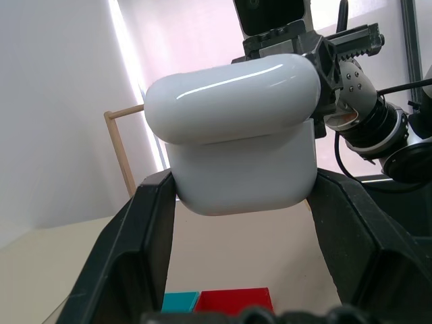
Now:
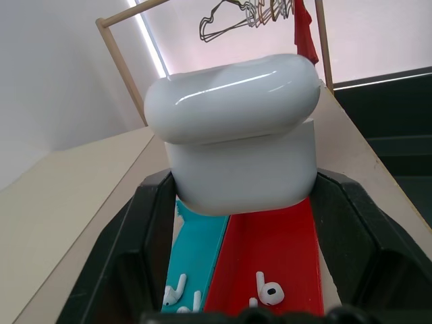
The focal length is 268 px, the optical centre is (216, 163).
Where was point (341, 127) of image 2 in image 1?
[299, 228]
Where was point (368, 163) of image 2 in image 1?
[314, 263]
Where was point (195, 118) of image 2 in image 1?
moved
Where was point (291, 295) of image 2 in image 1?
out of view
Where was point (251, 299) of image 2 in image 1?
out of view
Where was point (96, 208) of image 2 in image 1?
[62, 292]
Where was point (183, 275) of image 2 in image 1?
out of view
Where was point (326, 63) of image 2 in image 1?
hidden
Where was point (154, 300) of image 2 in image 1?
on the gripper
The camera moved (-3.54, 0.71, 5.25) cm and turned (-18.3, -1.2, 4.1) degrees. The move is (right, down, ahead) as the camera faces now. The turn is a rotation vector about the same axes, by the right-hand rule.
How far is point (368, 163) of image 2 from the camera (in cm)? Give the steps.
Match in image 1: (314, 263)
Lens distortion: small
Without the rotation = (314, 263) rotated by (18.3, 1.2, -4.1) degrees = (318, 167)
Shift in x = 318 - 368 = -50 px
Pixels from centre = 318 - 216 = 102 px
Depth = (focal length * move right - pixels from centre * move ahead) / shift = (268 * (-3.54) - 102 * 5.25) / (-50) = (-948.72 - 535.5) / (-50) = -1484.22 / (-50) = 29.7 cm
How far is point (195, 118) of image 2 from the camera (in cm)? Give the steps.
Match in image 1: it moved, so can't triangulate
Depth by eye: about 7.5 cm
